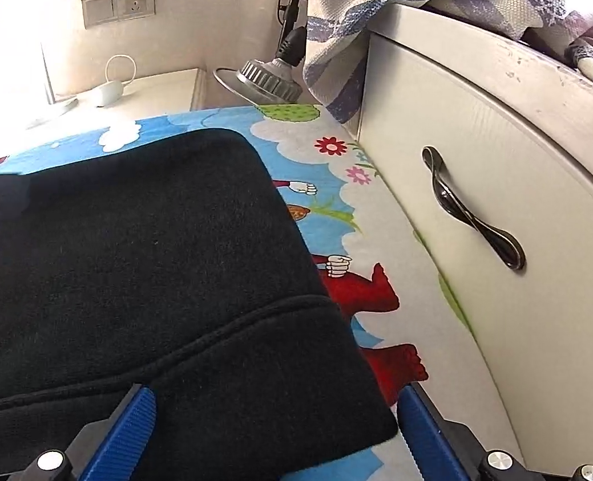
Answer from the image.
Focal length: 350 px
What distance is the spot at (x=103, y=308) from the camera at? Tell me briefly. Depth: 13.2 cm.
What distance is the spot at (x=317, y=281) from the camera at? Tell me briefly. Depth: 14.1 cm.
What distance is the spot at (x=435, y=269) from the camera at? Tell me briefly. Depth: 25.6 cm.
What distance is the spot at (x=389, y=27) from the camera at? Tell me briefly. Depth: 27.6 cm.
